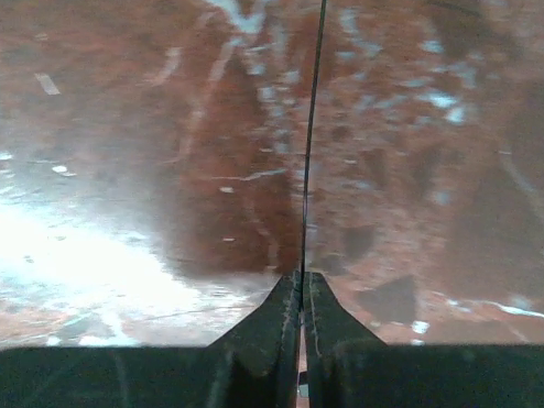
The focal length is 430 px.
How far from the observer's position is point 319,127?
0.458 feet

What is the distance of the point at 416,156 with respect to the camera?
14.9 cm

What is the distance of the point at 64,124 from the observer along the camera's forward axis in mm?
127

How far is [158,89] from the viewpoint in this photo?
0.128 meters

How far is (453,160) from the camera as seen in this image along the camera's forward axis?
5.97 inches

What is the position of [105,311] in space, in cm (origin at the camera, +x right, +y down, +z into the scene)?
(-5.6, 3.7, 14.9)

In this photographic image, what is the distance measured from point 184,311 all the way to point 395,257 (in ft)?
0.265

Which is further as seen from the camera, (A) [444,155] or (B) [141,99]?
(A) [444,155]

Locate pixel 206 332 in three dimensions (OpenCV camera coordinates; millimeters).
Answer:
(-24, 47, 159)

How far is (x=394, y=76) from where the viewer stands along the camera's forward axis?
0.452 ft

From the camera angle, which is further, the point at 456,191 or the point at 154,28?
the point at 456,191

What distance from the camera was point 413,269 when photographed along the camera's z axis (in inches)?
6.51

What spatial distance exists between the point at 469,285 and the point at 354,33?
11.1cm

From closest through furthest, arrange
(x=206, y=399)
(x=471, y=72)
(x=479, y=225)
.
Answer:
(x=206, y=399)
(x=471, y=72)
(x=479, y=225)

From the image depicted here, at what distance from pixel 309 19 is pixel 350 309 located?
10.5 cm

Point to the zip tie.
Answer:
(311, 122)

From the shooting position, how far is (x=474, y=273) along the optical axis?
171 mm

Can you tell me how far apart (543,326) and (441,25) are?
147 millimetres
